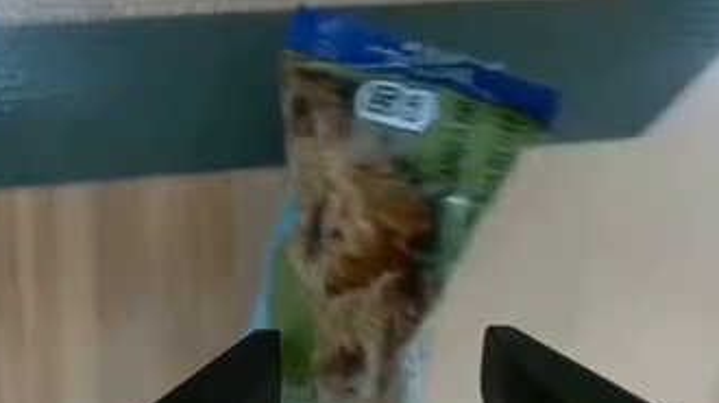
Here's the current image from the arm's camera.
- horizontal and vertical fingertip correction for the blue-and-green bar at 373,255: Left: 0.1 in, then up: 0.6 in
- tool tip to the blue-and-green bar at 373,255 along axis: 0.2 in
